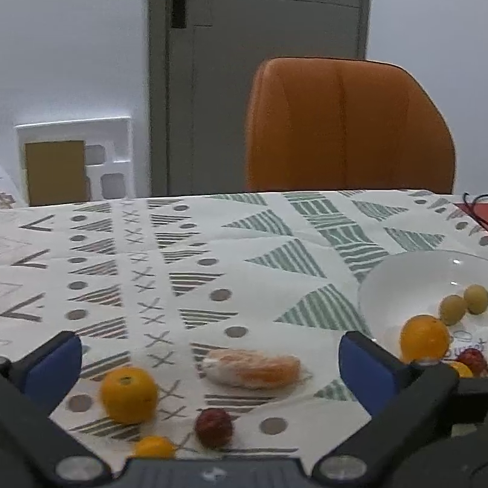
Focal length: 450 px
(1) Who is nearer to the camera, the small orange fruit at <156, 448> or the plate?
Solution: The small orange fruit
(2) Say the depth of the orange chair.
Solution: 34.4 inches
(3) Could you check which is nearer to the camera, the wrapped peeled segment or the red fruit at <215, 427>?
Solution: The red fruit
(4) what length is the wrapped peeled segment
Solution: 2.9 inches
